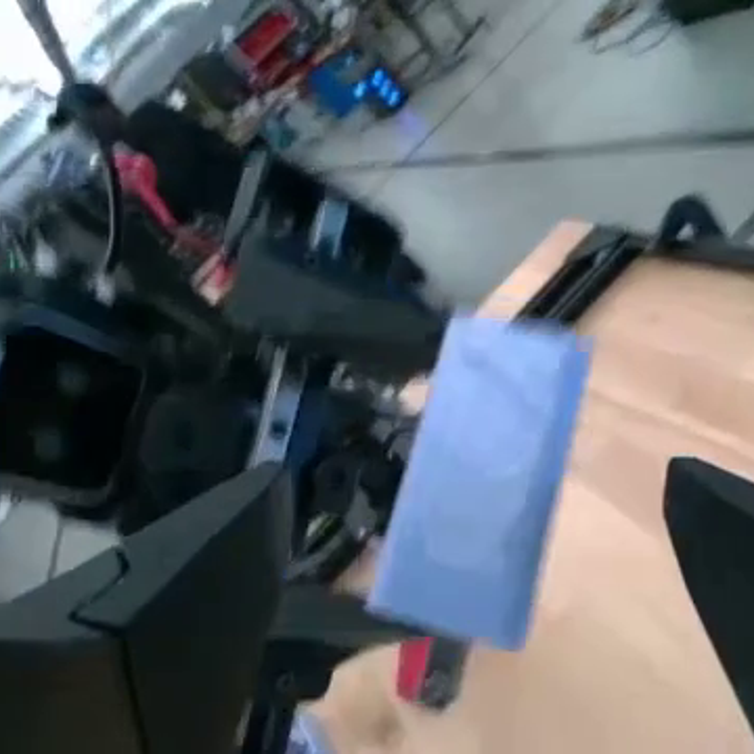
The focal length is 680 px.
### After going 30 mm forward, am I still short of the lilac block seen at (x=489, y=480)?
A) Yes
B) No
B) No

